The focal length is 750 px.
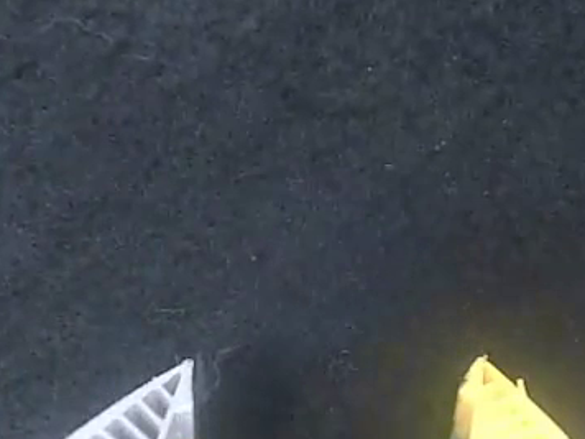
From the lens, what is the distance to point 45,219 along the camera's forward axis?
0.146m

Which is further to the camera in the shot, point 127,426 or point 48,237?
point 48,237

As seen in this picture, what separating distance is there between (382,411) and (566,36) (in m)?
0.096

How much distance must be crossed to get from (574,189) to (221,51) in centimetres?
8.8

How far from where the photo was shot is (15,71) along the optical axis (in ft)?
0.478

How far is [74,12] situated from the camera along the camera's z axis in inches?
5.87

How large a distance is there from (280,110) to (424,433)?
0.078 meters

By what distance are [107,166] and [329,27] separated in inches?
2.19

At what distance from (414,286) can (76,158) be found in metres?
0.077

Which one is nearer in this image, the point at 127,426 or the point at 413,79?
the point at 127,426

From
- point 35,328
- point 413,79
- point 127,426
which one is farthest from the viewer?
point 413,79

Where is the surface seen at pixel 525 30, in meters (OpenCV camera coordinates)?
(0.053, -0.043, 0.175)

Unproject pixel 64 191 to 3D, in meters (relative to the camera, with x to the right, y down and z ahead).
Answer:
(-0.045, -0.005, 0.147)

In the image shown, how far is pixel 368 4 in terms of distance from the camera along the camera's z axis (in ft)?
0.543

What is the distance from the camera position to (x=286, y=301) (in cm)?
15.9

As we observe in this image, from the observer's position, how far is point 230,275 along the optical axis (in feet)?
0.510

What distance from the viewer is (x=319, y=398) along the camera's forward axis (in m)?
0.160

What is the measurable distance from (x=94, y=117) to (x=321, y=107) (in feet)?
0.155

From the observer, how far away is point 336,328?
0.161 metres

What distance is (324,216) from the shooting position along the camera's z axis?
0.529 ft

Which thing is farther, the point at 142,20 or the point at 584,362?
the point at 584,362

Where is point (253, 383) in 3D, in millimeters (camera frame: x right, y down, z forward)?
(-8, 35, 156)

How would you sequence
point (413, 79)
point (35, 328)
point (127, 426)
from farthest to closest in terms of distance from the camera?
point (413, 79), point (35, 328), point (127, 426)
